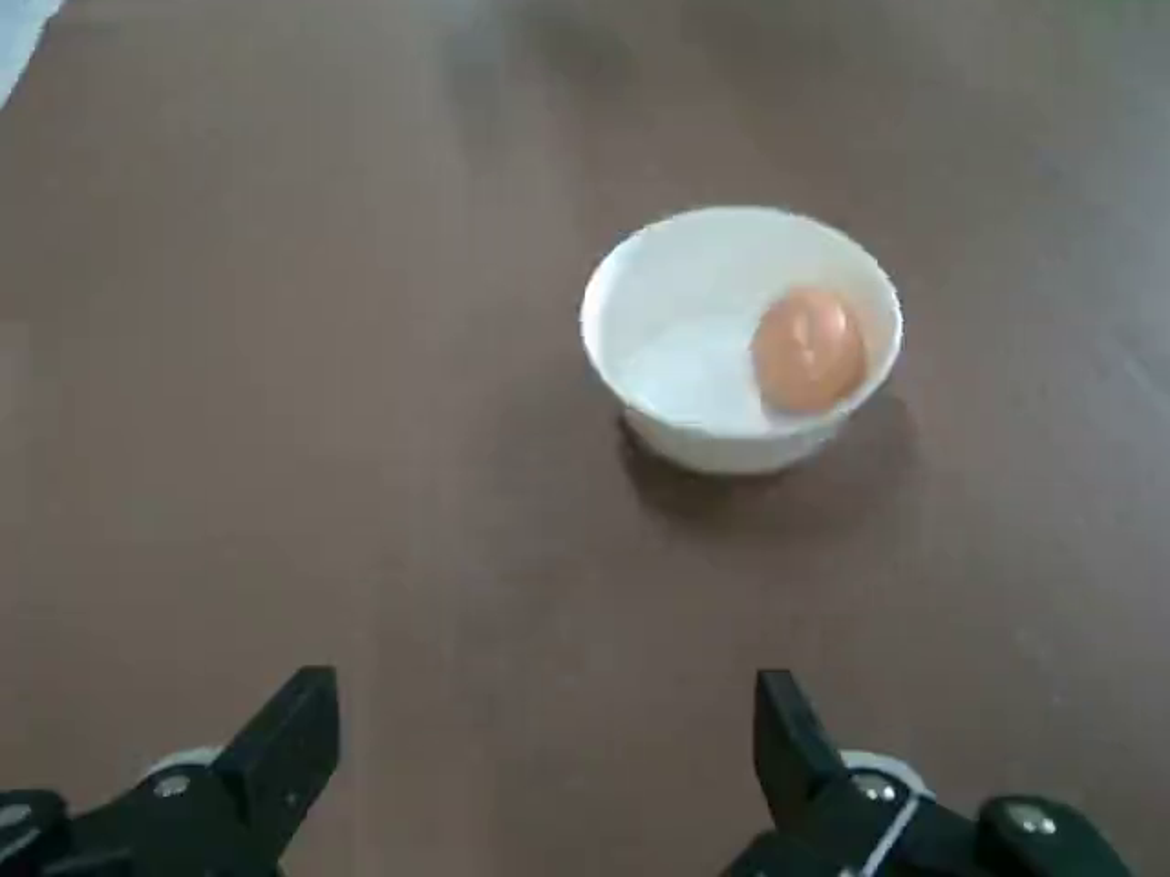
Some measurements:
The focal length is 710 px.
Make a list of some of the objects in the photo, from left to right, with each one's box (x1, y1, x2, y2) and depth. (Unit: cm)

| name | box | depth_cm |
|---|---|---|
| white bowl | [580, 206, 903, 473] | 29.1 |
| brown egg | [751, 285, 865, 415] | 27.1 |

